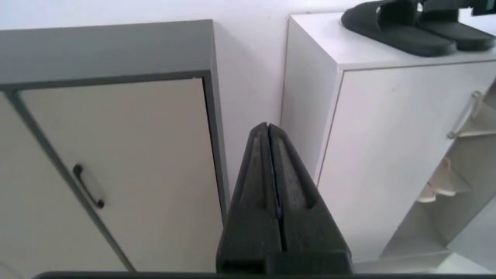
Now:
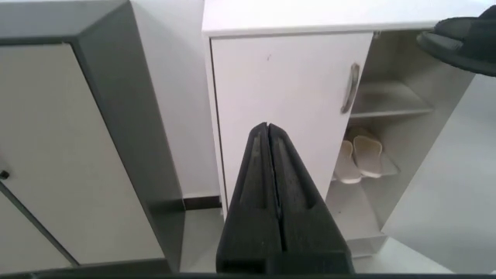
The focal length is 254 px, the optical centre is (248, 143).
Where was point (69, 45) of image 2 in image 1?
[200, 79]
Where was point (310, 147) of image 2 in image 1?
[405, 171]
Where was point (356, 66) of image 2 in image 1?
[479, 93]
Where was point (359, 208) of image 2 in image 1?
[418, 222]
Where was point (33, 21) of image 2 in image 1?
[145, 49]
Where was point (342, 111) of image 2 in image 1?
[449, 136]
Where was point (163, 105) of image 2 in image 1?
[227, 122]
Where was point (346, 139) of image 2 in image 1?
hidden
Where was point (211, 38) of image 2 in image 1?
[345, 71]
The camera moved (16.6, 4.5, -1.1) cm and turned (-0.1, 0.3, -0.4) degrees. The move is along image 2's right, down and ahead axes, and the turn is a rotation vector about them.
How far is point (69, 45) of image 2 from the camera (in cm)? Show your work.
Match in image 1: (200, 79)
Lens distortion: small
Corrected for the turn = (200, 79) rotated by (0.1, -0.3, 0.4) degrees = (199, 78)
Parallax in x = 199 − 69 = 130 px
Pixels from centre = 199 − 248 = -49 px
Depth = (focal length × move right − pixels from centre × move ahead) ÷ parallax = (254 × 16.6 − (-49) × (-1.1)) ÷ 130 = (4216.4 − 53.9) ÷ 130 = 4162.5 ÷ 130 = 32.0 cm
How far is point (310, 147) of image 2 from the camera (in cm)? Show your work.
Match in image 1: (405, 171)
Lens distortion: small
Corrected for the turn = (405, 171) rotated by (0.1, -0.3, 0.4) degrees = (403, 172)
Parallax in x = 403 − 310 = 93 px
Pixels from centre = 403 − 248 = 155 px
Depth = (focal length × move right − pixels from centre × move ahead) ÷ parallax = (254 × 16.6 − 155 × (-1.1)) ÷ 93 = (4216.4 − (-170.5)) ÷ 93 = 4386.9 ÷ 93 = 47.2 cm
